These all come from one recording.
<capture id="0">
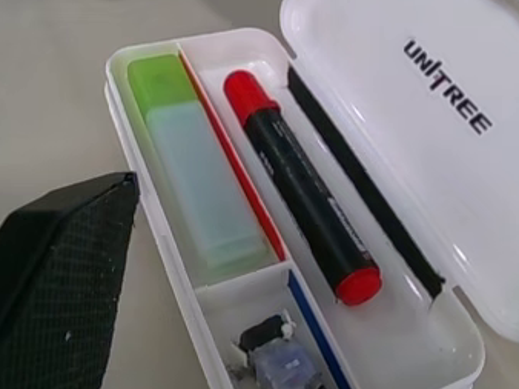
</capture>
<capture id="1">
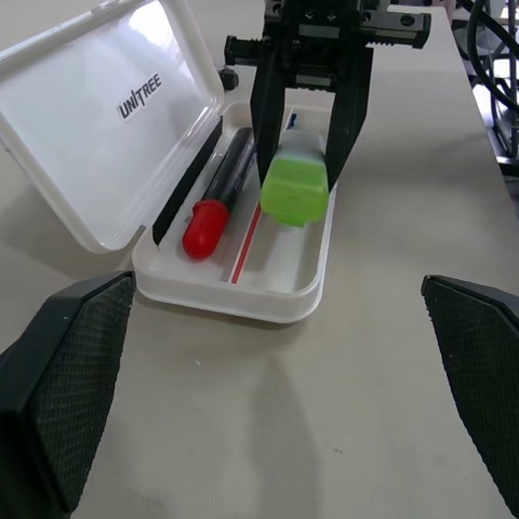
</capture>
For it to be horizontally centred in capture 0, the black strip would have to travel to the left.
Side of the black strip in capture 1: left.
